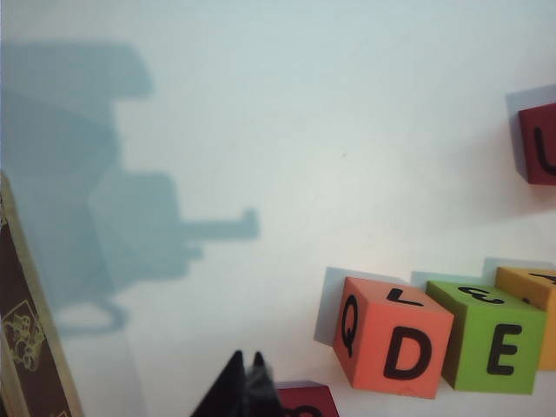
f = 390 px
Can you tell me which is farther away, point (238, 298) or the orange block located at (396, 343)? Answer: point (238, 298)
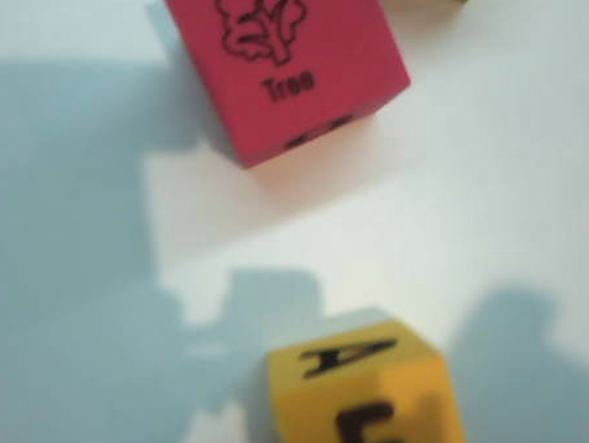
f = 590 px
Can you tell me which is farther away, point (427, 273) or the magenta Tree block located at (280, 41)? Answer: point (427, 273)
